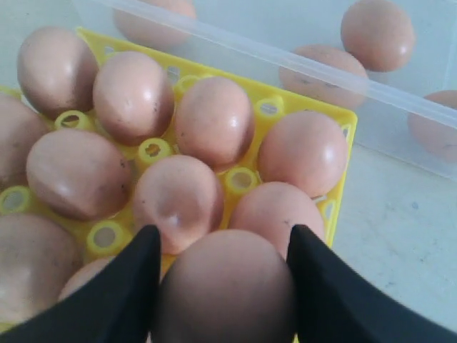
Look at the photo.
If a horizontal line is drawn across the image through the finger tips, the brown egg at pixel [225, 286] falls below it.
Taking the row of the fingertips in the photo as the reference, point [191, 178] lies above it.
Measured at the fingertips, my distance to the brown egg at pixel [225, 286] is 1.2 inches.
